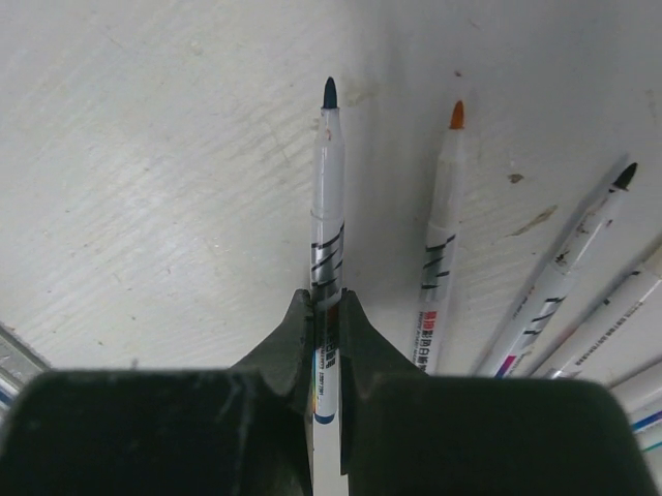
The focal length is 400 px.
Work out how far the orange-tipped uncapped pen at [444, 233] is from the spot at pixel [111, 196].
Roughly 0.118 m
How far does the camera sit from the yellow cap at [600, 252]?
This image doesn't seem to have a yellow cap in it.
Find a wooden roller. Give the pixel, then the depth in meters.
This image doesn't seem to have a wooden roller in it.
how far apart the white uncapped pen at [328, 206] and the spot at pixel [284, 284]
Roughly 0.051 m
